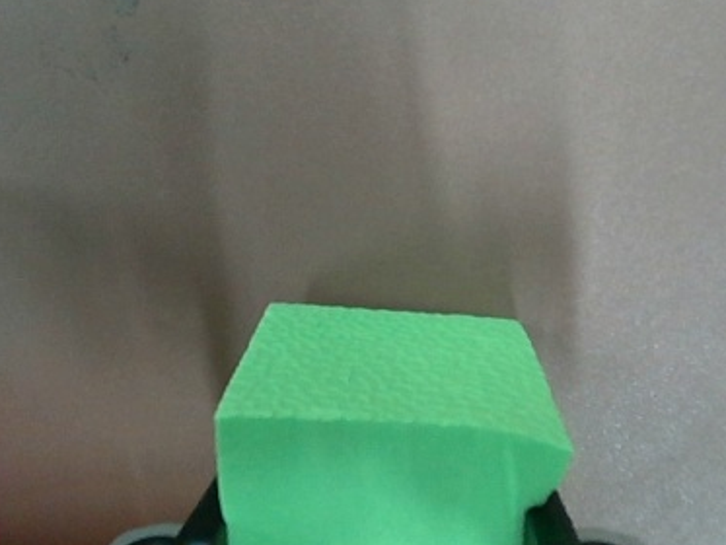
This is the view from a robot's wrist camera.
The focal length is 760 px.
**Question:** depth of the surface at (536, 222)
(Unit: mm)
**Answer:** Looking through the camera, the surface at (536, 222) is about 174 mm away.

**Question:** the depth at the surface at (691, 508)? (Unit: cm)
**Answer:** The camera is separated from the surface at (691, 508) by 18.4 cm.

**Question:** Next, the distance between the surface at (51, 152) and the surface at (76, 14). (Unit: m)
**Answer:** As the crow flies, the surface at (51, 152) to the surface at (76, 14) is 0.034 m.

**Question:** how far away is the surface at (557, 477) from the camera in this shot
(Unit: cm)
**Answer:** In camera coordinates, the surface at (557, 477) has a depth of 12.9 cm.

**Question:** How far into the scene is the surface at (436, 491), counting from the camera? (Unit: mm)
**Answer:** The depth of the surface at (436, 491) is 130 mm.

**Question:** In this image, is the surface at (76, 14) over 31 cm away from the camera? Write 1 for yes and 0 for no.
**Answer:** 0

